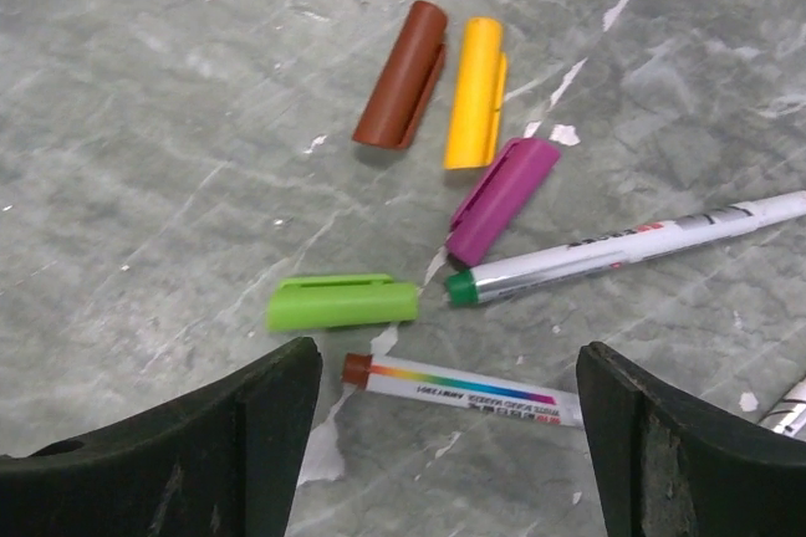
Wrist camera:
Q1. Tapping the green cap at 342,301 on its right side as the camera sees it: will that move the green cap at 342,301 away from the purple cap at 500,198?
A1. Yes.

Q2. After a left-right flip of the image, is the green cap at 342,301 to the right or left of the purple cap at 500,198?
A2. Right.

